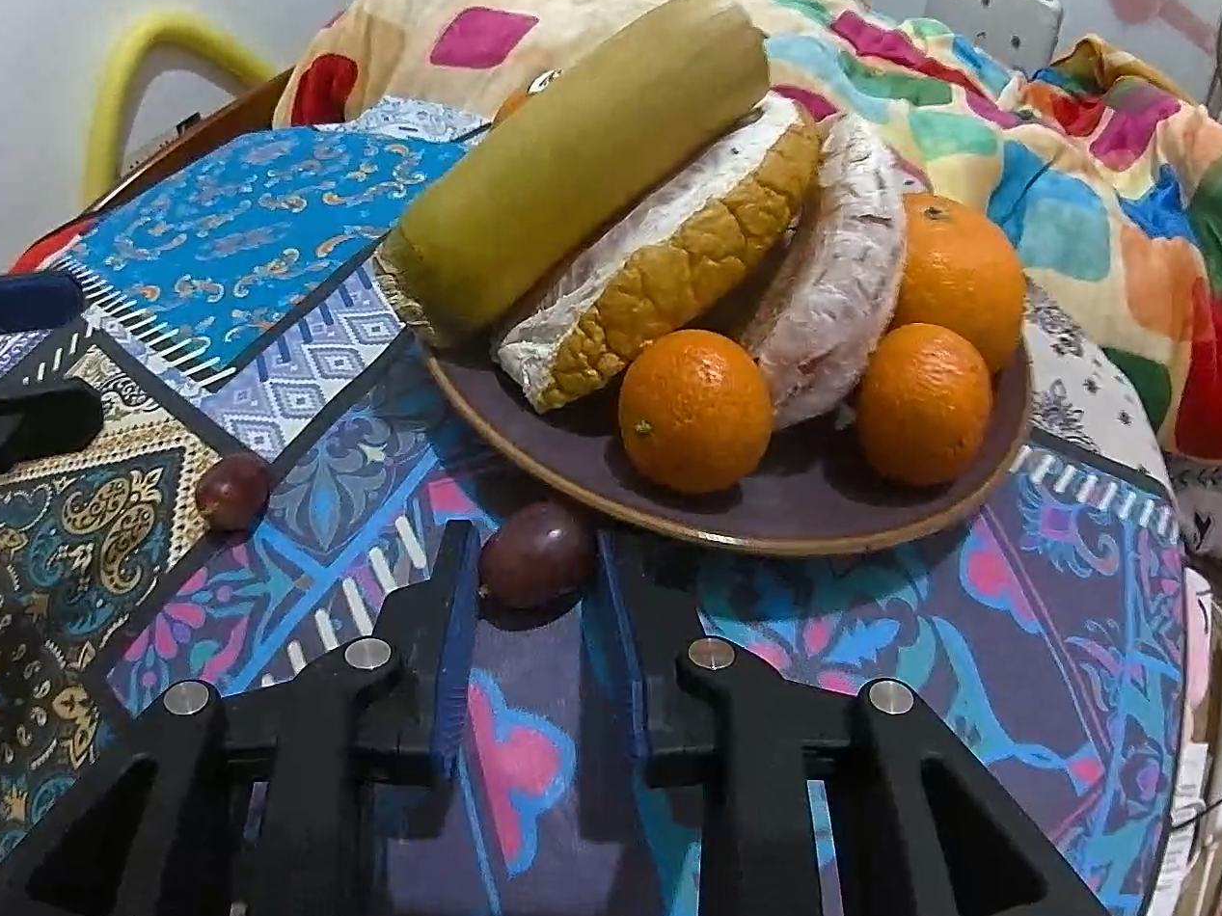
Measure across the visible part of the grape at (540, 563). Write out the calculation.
Actual size: about 1.9 cm
Endpoints: (509, 516), (561, 595)
Size in the image = sqrt((561 - 509)^2 + (595 - 516)^2) = 95 px
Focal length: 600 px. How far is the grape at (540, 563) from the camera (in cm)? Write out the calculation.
Distance = focal length * actual size / size in the image = 600 * 1.9 / 95 = 12.0 cm
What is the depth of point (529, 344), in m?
0.139
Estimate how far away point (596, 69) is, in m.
0.125
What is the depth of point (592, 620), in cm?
12.0
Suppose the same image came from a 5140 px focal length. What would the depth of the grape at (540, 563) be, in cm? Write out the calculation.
Distance = focal length * actual size / size in the image = 5140 * 1.9 / 95 = 102.8 cm
